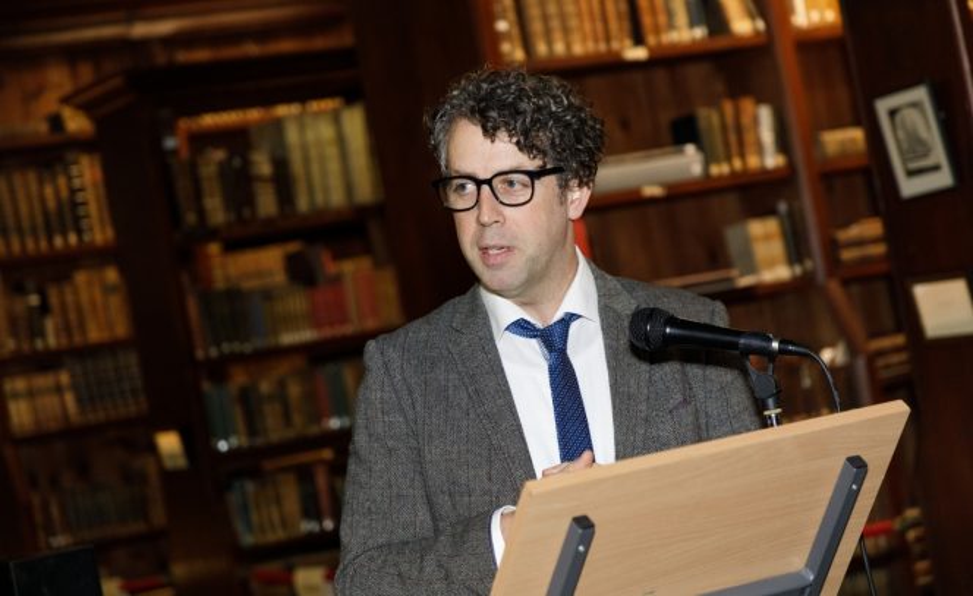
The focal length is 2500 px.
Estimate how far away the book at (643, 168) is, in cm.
837.0
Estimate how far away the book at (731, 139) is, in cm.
872.7
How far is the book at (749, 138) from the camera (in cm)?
875.1
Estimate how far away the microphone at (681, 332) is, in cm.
321.0
